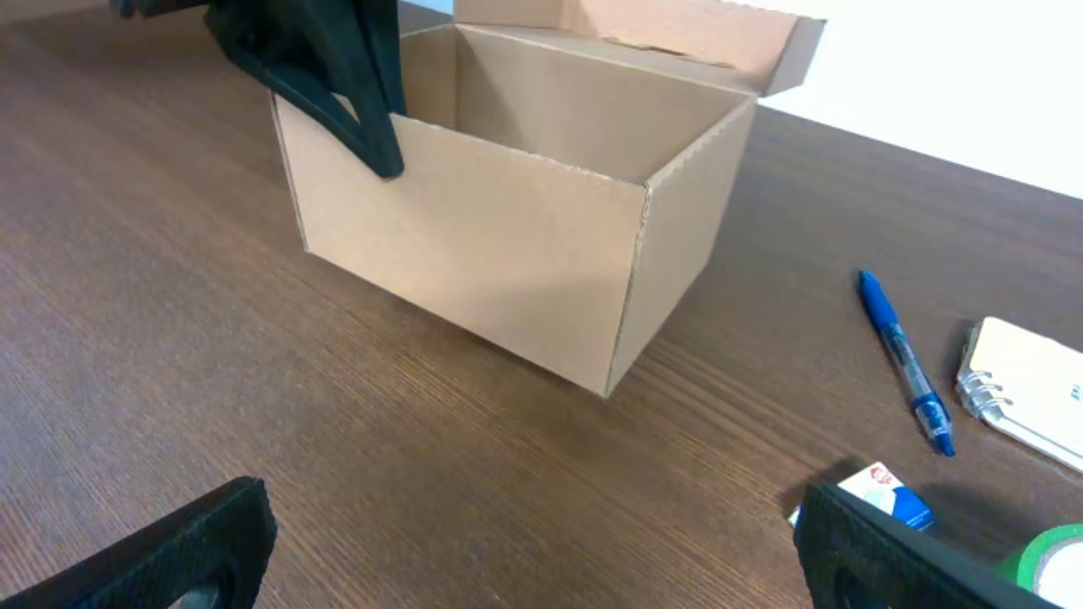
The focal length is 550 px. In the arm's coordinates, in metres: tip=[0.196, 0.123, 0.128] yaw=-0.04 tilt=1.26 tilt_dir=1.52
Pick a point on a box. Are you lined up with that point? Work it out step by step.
Box: at (538, 230)
Where the gripper would land if lowered vertically: below the picture
Error right in the picture: about 0.001 m
Error up in the picture: about 0.126 m
Picture right, in the arm's axes = (cos(yaw), sin(yaw)) = (cos(-0.04), sin(-0.04)) = (0.999, -0.040)
Picture up, in the arm's axes = (-sin(yaw), cos(yaw)) = (0.040, 0.999)
Move = error right * picture right + error up * picture up = 0.001 * (0.999, -0.040) + 0.126 * (0.040, 0.999) = (0.006, 0.126) m
Target = tip + move = (0.196, 0.123) + (0.006, 0.126) = (0.202, 0.249) m
Length of the move = sqrt(0.006^2 + 0.126^2) = 0.126 m
Lined up (within 0.02 m)? 0.126 >= 0.02, so no
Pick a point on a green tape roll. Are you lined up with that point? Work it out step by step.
Green tape roll: at (1043, 567)
Where the gripper would land if lowered vertically: below the picture
Error right in the picture: about 0.177 m
Error up in the picture: about 0.032 m
Picture right, in the arm's axes = (cos(yaw), sin(yaw)) = (cos(-0.04), sin(-0.04)) = (0.999, -0.040)
Picture up, in the arm's axes = (-sin(yaw), cos(yaw)) = (0.040, 0.999)
Move = error right * picture right + error up * picture up = 0.177 * (0.999, -0.040) + 0.032 * (0.040, 0.999) = (0.178, 0.025) m
Target = tip + move = (0.196, 0.123) + (0.178, 0.025) = (0.374, 0.148) m
Length of the move = sqrt(0.178^2 + 0.025^2) = 0.180 m
Lined up (within 0.02 m)? 0.180 >= 0.02, so no
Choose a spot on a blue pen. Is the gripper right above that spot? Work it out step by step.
Blue pen: at (926, 405)
Where the gripper would land if lowered vertically: below the picture
Error right in the picture: about 0.210 m
Error up in the picture: about 0.131 m
Picture right, in the arm's axes = (cos(yaw), sin(yaw)) = (cos(-0.04), sin(-0.04)) = (0.999, -0.040)
Picture up, in the arm's axes = (-sin(yaw), cos(yaw)) = (0.040, 0.999)
Move = error right * picture right + error up * picture up = 0.210 * (0.999, -0.040) + 0.131 * (0.040, 0.999) = (0.215, 0.122) m
Target = tip + move = (0.196, 0.123) + (0.215, 0.122) = (0.411, 0.245) m
Length of the move = sqrt(0.215^2 + 0.122^2) = 0.247 m
Lined up (within 0.02 m)? 0.247 >= 0.02, so no
